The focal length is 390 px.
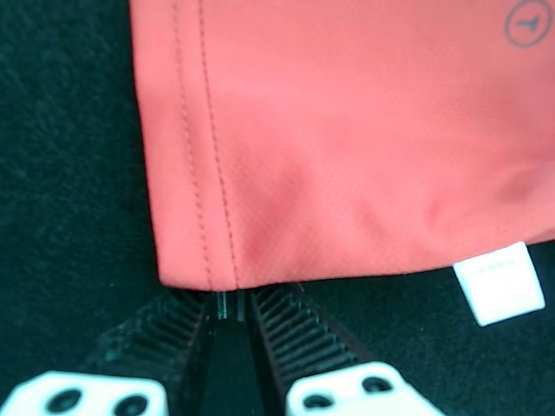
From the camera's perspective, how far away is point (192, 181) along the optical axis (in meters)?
0.104

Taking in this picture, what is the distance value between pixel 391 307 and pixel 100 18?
11.8 cm

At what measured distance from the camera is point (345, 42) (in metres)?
0.107

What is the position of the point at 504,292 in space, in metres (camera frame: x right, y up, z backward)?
(0.074, -0.028, -0.124)

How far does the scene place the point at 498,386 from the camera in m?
0.130

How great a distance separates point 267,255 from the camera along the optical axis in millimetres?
107

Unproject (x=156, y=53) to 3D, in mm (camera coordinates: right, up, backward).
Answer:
(-28, 38, -101)

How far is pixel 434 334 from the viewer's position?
4.95 inches

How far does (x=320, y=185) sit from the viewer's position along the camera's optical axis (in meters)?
0.109

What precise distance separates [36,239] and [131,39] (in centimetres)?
6.2

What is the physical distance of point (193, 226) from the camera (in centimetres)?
10.4

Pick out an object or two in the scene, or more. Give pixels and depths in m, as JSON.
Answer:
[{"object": "white tag", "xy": [499, 282], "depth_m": 0.123}, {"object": "red shirt", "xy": [348, 129], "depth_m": 0.111}]

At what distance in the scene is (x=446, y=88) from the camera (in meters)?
0.114

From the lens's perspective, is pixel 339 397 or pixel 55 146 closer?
pixel 339 397

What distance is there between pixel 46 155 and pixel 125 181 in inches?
0.88

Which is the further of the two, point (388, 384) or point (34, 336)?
point (34, 336)
